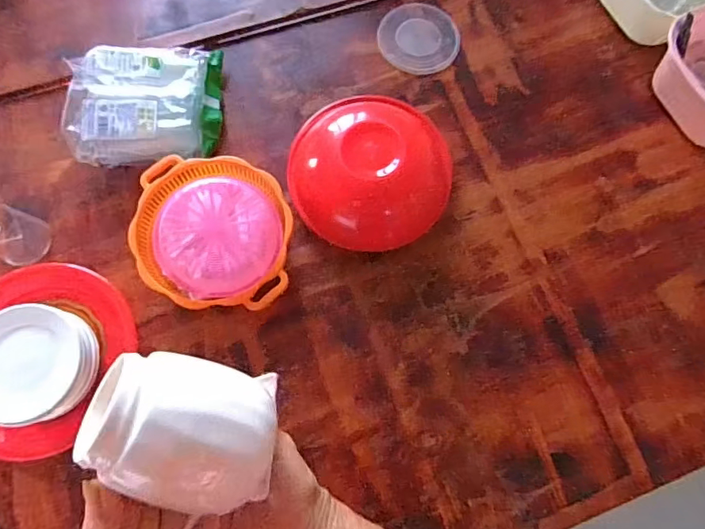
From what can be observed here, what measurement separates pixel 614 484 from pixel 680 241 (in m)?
0.368

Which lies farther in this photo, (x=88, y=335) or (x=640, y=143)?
(x=640, y=143)

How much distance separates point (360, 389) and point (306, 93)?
493 mm

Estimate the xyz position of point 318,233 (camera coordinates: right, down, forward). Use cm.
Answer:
(-5.1, -4.8, 75.3)

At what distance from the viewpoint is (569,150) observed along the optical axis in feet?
2.648

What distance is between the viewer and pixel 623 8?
2.678 ft

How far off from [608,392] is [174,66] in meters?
0.816

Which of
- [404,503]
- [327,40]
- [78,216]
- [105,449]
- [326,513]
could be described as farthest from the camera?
[327,40]

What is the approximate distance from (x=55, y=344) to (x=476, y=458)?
581 mm

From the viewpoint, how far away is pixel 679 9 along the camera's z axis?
81.0cm

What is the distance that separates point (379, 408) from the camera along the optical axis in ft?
2.330

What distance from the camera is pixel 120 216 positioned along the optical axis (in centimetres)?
77.3

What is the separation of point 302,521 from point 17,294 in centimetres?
59.1

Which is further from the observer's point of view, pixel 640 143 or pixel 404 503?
pixel 640 143

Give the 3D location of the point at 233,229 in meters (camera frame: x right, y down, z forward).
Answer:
(-0.163, -0.049, 0.682)

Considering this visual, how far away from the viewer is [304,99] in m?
0.834

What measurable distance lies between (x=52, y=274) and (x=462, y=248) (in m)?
0.612

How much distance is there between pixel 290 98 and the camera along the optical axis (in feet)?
2.735

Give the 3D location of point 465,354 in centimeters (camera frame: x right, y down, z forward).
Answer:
(16.7, 13.1, 73.1)

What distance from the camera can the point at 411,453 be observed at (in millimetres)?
698

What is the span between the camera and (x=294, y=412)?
27.86 inches

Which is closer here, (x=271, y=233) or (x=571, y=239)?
(x=271, y=233)

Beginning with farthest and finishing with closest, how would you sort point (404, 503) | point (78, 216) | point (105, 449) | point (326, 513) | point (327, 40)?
point (327, 40)
point (78, 216)
point (404, 503)
point (326, 513)
point (105, 449)
